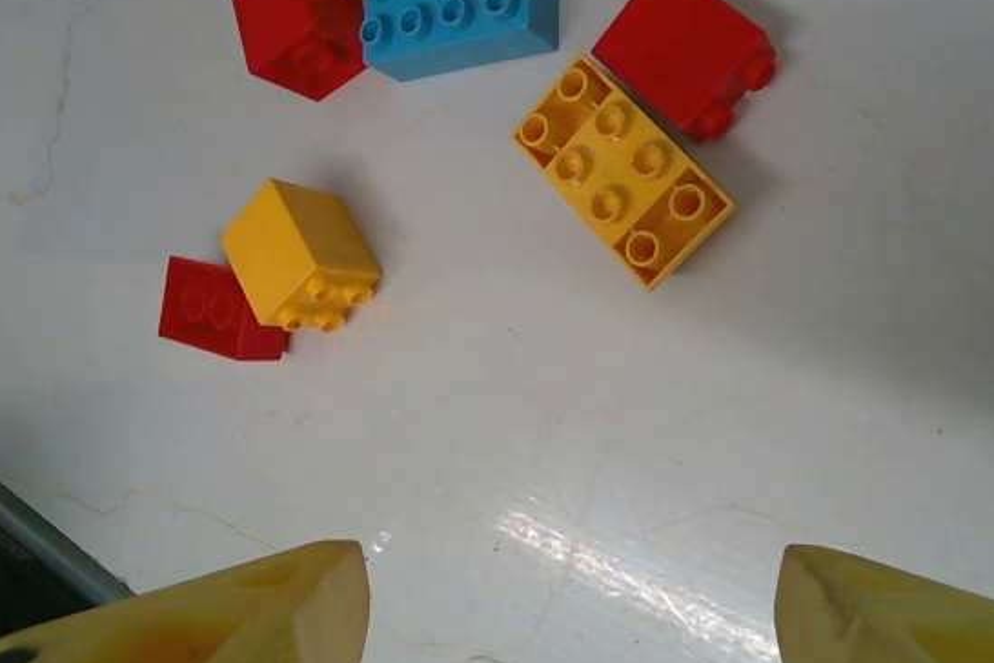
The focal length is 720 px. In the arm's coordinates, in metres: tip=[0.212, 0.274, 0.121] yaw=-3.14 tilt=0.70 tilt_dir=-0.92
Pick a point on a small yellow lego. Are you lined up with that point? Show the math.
Small yellow lego: at (303, 255)
Spot straight below the gripper: (755, 474)
Error right in the picture ≈ -0.134 m
Error up in the picture ≈ 0.063 m
Picture right, in the arm's axes = (cos(yaw), sin(yaw)) = (cos(-3.14), sin(-3.14)) = (-1.000, -0.002)
Picture up, in the arm's axes = (-sin(yaw), cos(yaw)) = (0.002, -1.000)
Move = error right · picture right + error up · picture up = -0.134 · (-1.000, -0.002) + 0.063 · (0.002, -1.000) = (0.134, -0.063) m
Goal = tip + move = (0.212, 0.274) + (0.134, -0.063) = (0.346, 0.211) m
Distance to move = √(0.134² + (-0.063)²) = 0.148 m
Lined up (within 0.02 m)? 0.148 ≥ 0.02, so no
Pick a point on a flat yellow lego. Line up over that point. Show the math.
Flat yellow lego: at (625, 195)
Spot straight below the gripper: (755, 474)
Error right in the picture ≈ -0.029 m
Error up in the picture ≈ 0.074 m
Picture right, in the arm's axes = (cos(yaw), sin(yaw)) = (cos(-3.14), sin(-3.14)) = (-1.000, -0.002)
Picture up, in the arm's axes = (-sin(yaw), cos(yaw)) = (0.002, -1.000)
Move = error right · picture right + error up · picture up = -0.029 · (-1.000, -0.002) + 0.074 · (0.002, -1.000) = (0.029, -0.074) m
Goal = tip + move = (0.212, 0.274) + (0.029, -0.074) = (0.241, 0.200) m
Distance to move = √(0.029² + (-0.074)²) = 0.079 m
Lined up before moving (within 0.02 m)? 0.079 ≥ 0.02, so no
